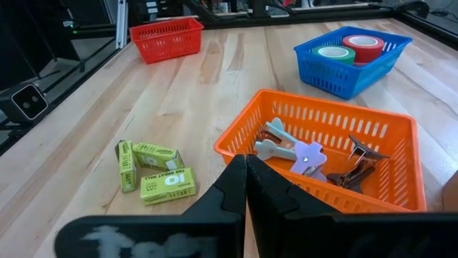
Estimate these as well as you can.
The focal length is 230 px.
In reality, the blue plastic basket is 17.4 centimeters wide.
